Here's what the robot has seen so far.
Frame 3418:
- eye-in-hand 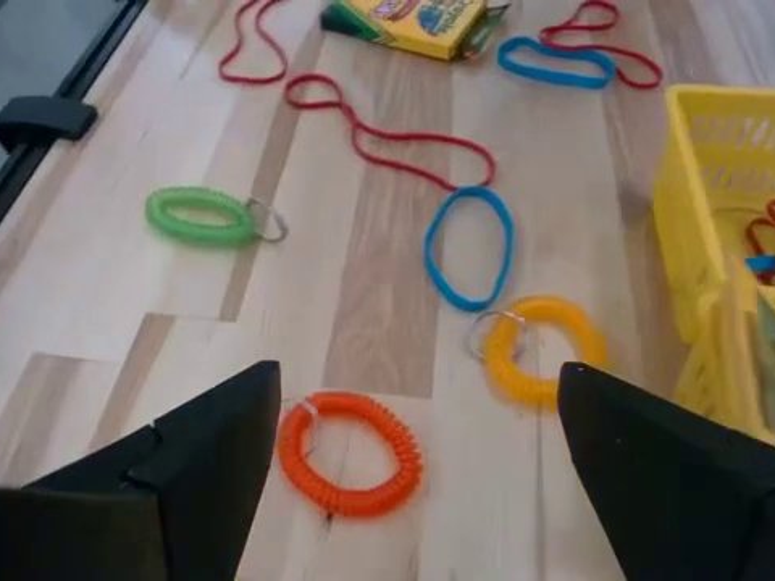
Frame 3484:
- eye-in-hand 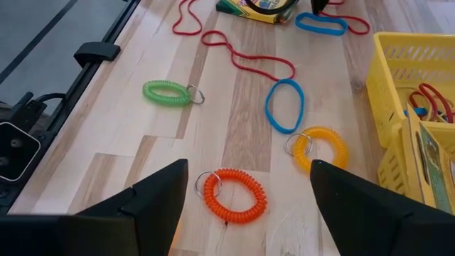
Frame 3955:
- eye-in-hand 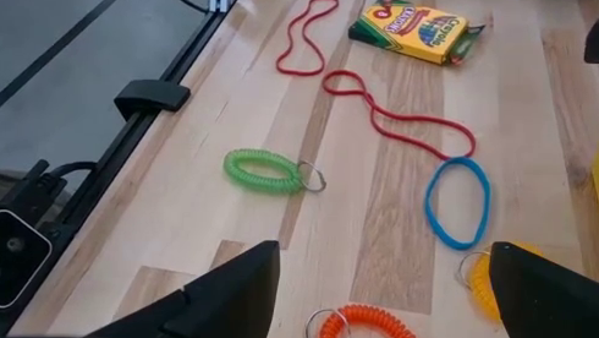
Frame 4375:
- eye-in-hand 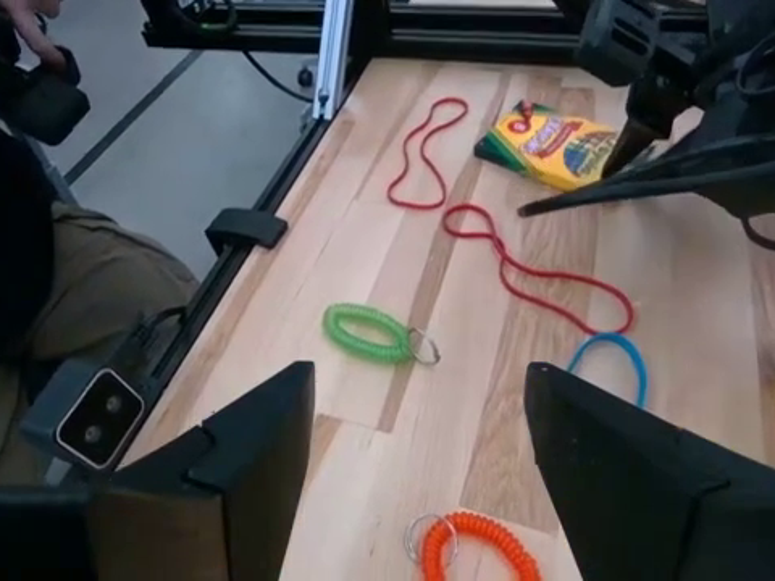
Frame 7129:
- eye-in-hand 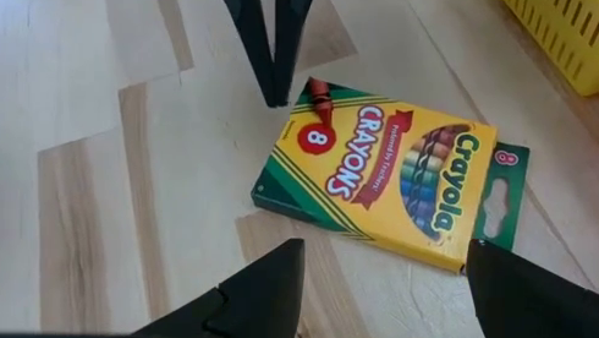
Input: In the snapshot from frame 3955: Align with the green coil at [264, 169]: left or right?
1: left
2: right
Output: 1: left
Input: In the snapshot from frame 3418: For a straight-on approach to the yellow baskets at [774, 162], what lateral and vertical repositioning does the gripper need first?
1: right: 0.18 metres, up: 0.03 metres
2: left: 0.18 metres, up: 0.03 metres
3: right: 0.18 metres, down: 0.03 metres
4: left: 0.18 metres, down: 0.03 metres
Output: 1: right: 0.18 metres, up: 0.03 metres
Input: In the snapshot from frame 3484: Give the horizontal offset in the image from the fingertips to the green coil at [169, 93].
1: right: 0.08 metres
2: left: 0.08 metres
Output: 2: left: 0.08 metres
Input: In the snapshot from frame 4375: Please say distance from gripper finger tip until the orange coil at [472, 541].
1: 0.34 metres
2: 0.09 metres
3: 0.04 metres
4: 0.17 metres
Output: 4: 0.17 metres
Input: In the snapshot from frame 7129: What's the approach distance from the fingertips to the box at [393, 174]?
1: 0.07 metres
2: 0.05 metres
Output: 1: 0.07 metres
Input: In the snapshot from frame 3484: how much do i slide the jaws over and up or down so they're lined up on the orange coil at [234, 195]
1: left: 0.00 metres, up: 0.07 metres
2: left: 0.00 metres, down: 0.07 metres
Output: 2: left: 0.00 metres, down: 0.07 metres
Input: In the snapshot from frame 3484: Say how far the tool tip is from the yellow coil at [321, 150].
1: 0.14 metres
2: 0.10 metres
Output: 1: 0.14 metres
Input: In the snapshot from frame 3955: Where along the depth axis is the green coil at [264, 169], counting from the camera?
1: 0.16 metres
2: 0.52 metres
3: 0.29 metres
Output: 3: 0.29 metres
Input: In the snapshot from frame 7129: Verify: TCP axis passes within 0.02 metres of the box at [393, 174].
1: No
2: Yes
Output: 2: Yes
